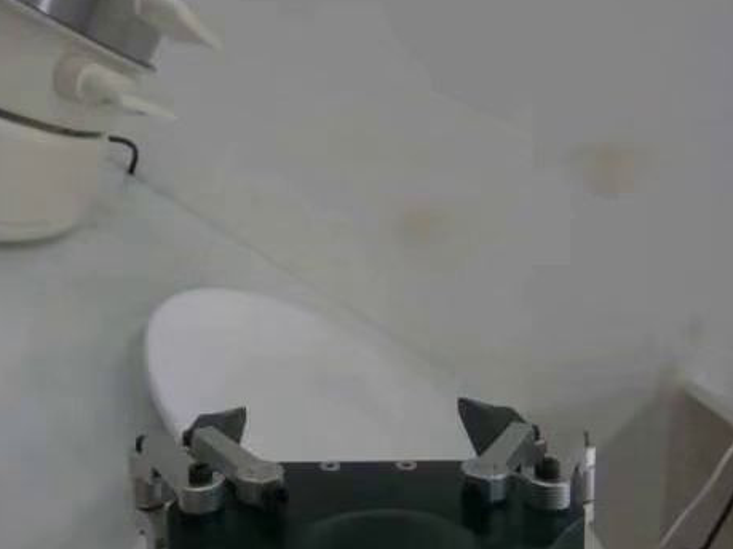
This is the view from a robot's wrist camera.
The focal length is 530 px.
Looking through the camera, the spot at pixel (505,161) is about 26.0 in away.
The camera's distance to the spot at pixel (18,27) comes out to 10.5 in.
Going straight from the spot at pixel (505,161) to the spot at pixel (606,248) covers 6.5 in.
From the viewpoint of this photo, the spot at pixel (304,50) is 25.7 in away.
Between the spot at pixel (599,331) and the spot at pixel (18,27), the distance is 26.6 in.
